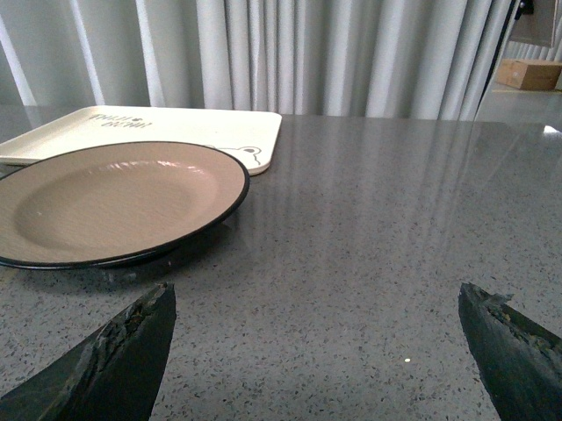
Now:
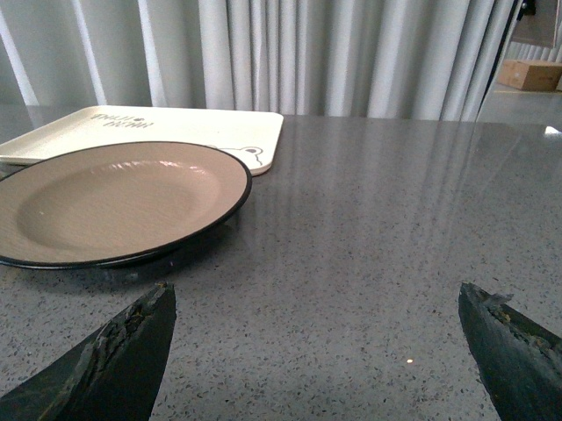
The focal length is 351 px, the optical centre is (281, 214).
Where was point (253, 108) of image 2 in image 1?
[251, 108]
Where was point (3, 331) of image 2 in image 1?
[0, 332]
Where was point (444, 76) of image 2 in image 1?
[442, 76]
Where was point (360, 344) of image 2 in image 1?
[358, 343]
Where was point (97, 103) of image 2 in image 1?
[95, 103]
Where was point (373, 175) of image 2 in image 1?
[371, 175]
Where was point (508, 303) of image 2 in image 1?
[508, 302]
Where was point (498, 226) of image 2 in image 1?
[496, 225]
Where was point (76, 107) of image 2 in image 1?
[75, 107]
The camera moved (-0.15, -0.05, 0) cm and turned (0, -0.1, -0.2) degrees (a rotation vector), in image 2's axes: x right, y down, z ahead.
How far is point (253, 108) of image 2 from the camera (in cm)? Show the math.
Same point in image 1: (251, 108)
Lens distortion: small
Corrected for the turn = (251, 108) rotated by (0, 0.1, 0.2) degrees = (252, 108)
Parallax in x = 252 - 253 = -1 px, too small to triangulate
Depth by eye ~ 71.9 cm
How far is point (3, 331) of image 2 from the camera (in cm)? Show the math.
Same point in image 1: (0, 332)
Lens distortion: small
Corrected for the turn = (0, 332) rotated by (0, 0.1, 0.2) degrees = (1, 331)
Parallax in x = 1 - 3 = -2 px, too small to triangulate
Depth by eye ~ 22.8 cm
